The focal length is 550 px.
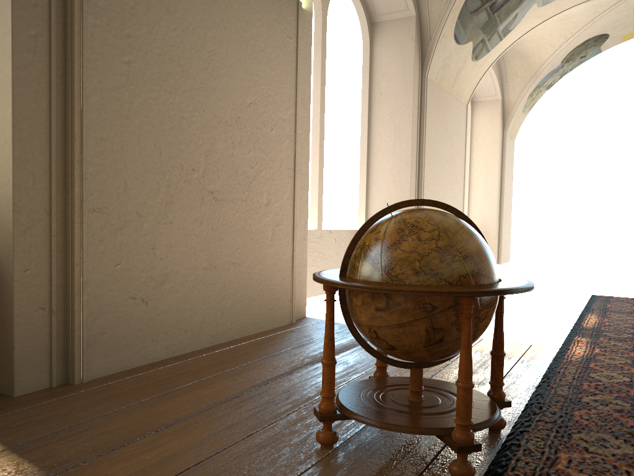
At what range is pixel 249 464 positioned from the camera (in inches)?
115

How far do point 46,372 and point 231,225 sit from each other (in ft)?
7.65

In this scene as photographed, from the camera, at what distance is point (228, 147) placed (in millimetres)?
5695

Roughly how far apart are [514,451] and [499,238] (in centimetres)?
1559

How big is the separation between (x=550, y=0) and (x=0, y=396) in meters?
13.4

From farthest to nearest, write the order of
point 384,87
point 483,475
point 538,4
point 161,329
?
point 538,4 → point 384,87 → point 161,329 → point 483,475

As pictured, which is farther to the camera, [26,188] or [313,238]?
[313,238]

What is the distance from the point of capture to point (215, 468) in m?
2.87

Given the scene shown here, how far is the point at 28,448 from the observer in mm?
3053

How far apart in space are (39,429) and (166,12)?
3.57 m

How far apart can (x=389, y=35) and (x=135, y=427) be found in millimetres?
9396

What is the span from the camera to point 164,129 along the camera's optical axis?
16.1ft

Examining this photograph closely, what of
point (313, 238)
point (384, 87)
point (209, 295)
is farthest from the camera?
point (384, 87)

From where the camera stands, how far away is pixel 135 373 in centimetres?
456

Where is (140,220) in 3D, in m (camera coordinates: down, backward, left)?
(-0.25, -4.72, 1.52)

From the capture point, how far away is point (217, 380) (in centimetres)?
440

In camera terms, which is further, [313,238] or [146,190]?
[313,238]

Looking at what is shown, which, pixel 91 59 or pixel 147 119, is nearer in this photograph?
pixel 91 59

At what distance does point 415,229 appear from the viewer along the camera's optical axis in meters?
2.97

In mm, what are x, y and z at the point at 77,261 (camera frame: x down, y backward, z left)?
(98, -4199, 1831)

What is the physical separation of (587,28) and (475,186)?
536 centimetres

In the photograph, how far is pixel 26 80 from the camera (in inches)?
153

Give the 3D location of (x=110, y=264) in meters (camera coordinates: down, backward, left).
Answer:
(0.12, -4.47, 1.68)
